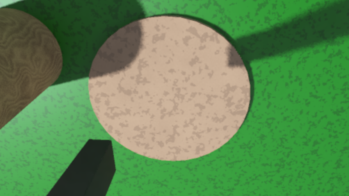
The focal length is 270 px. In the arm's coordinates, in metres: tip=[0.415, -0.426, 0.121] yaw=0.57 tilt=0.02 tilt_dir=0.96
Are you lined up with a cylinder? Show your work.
Cylinder: pixel (8, 68)
Where the gripper would land: (229, 79)
Error right in the image ≈ -0.097 m
Error up in the image ≈ 0.018 m
Image right, in the arm's axes = (cos(yaw), sin(yaw)) = (cos(0.57), sin(0.57)) = (0.842, 0.540)
Image up, in the arm's axes = (-sin(yaw), cos(yaw)) = (-0.540, 0.842)
Move = error right × image right + error up × image up = -0.097 × (0.842, 0.540) + 0.018 × (-0.540, 0.842) = (-0.091, -0.037) m
Goal = tip + move = (0.415, -0.426) + (-0.091, -0.037) = (0.324, -0.463) m
Length of the move = √((-0.091)² + (-0.037)²) = 0.098 m
Lined up (within 0.02 m)? 0.098 ≥ 0.02, so no
